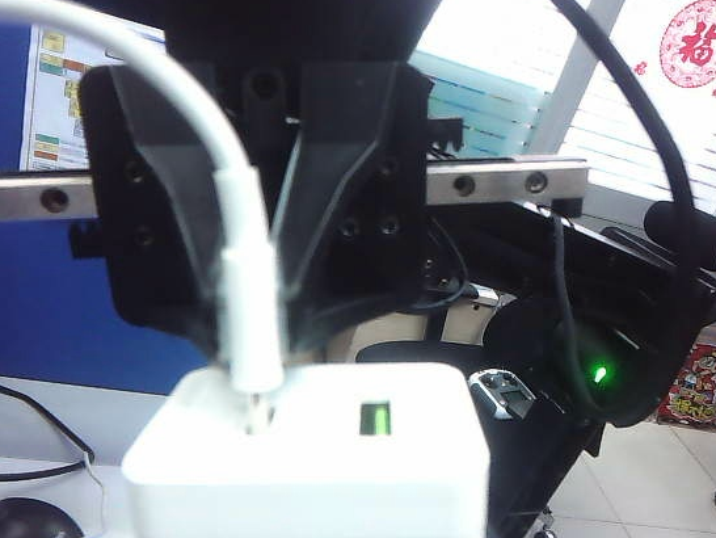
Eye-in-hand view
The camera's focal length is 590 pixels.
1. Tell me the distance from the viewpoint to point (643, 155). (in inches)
77.6in
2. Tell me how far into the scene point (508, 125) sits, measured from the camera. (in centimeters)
188.4cm
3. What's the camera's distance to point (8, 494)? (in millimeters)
570mm
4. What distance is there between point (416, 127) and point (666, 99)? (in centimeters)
205.8cm
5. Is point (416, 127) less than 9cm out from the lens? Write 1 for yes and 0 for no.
0
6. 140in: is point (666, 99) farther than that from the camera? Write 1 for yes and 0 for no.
0
